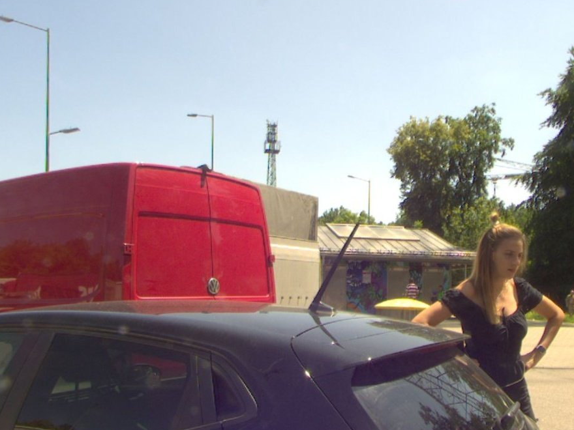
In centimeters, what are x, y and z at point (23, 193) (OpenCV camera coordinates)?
(-238, -18, 598)

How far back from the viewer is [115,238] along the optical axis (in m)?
5.03

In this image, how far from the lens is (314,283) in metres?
9.41

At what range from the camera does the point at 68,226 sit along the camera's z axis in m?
5.44

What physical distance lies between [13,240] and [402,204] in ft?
199

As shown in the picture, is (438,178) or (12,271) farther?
(438,178)

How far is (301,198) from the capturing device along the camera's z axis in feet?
30.7

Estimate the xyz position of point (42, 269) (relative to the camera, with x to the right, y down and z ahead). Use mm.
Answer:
(-2073, 456, 5548)

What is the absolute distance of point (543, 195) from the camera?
54.2 m

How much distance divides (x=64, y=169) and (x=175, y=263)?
128 centimetres

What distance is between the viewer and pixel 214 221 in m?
5.65

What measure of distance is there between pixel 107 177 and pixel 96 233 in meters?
0.44

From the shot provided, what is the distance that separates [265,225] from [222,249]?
0.68m

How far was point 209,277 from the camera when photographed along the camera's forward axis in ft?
18.1

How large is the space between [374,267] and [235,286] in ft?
79.5

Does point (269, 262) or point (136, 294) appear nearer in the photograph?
point (136, 294)

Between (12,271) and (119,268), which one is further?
(12,271)

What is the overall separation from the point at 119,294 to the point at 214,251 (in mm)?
984

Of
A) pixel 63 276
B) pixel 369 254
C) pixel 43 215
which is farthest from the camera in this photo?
pixel 369 254

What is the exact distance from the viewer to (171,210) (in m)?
5.32

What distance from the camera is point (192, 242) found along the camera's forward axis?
545cm

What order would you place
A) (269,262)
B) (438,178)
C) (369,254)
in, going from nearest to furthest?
(269,262) < (369,254) < (438,178)

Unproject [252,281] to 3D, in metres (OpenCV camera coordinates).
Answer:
(-0.32, 0.60, 5.96)
